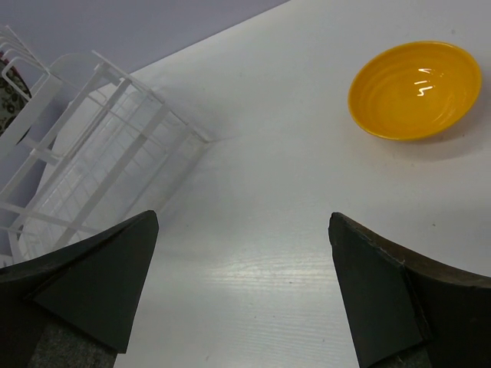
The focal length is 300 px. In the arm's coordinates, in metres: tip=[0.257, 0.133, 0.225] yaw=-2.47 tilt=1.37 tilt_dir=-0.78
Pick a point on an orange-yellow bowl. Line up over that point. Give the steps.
Orange-yellow bowl: pixel (420, 86)
Going straight down, the gripper lands at: (350, 281)
Offset right in the picture ≈ 0.115 m
Offset up in the picture ≈ 0.209 m
Picture right, in the arm's axes = (cos(yaw), sin(yaw)) = (cos(-2.47), sin(-2.47)) = (-0.783, -0.622)
Picture up, in the arm's axes = (-sin(yaw), cos(yaw)) = (0.622, -0.783)
Move = offset right × picture right + offset up × picture up = 0.115 × (-0.783, -0.622) + 0.209 × (0.622, -0.783) = (0.040, -0.235) m
New position = tip + move = (0.257, 0.133) + (0.040, -0.235) = (0.297, -0.102) m
Distance to move = √(0.040² + (-0.235)²) = 0.238 m
Already lined up (within 0.02 m)? 0.238 ≥ 0.02, so no
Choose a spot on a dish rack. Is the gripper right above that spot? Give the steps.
Dish rack: pixel (125, 152)
Going straight down, the gripper lands at: (350, 281)
Offset right in the picture ≈ -0.260 m
Offset up in the picture ≈ 0.176 m
Picture right, in the arm's axes = (cos(yaw), sin(yaw)) = (cos(-2.47), sin(-2.47)) = (-0.783, -0.622)
Picture up, in the arm's axes = (-sin(yaw), cos(yaw)) = (0.622, -0.783)
Move = offset right × picture right + offset up × picture up = -0.260 × (-0.783, -0.622) + 0.176 × (0.622, -0.783) = (0.313, 0.024) m
New position = tip + move = (0.257, 0.133) + (0.313, 0.024) = (0.570, 0.157) m
Distance to move = √(0.313² + 0.024²) = 0.314 m
Lined up (within 0.02 m)? 0.314 ≥ 0.02, so no
